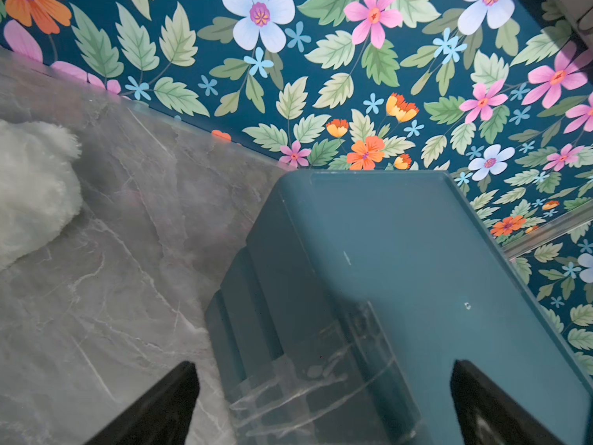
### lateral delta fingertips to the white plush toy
left: 21.3 cm

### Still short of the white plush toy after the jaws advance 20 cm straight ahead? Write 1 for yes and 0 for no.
0

